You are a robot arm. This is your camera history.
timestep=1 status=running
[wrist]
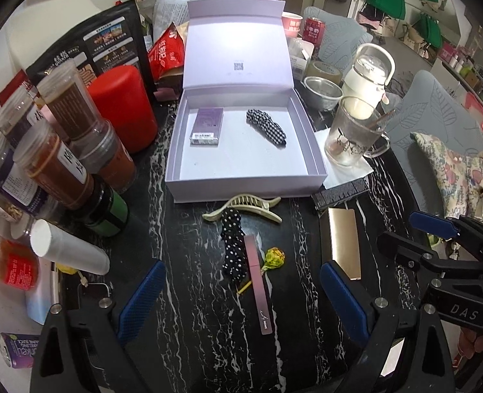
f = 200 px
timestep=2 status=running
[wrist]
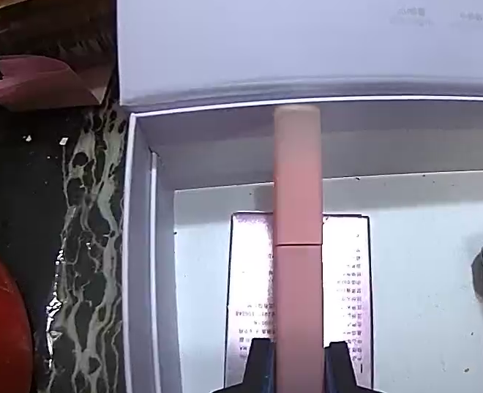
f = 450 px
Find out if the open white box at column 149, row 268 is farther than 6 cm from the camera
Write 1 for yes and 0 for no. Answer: 1
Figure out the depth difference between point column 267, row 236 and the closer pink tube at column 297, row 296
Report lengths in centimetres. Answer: That's about 5 cm.
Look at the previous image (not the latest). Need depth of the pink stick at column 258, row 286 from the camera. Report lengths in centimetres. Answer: 22 cm from the camera.
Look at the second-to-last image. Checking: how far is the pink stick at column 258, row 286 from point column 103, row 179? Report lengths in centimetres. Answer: They're about 25 cm apart.
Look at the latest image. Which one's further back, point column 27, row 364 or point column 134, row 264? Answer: The farther one is point column 27, row 364.
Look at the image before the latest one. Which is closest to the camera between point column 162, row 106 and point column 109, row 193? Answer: Looks like point column 109, row 193.
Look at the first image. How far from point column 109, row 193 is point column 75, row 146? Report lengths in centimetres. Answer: Around 9 cm, point to point.
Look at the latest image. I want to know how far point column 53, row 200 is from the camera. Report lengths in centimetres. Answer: Somewhere near 19 cm.
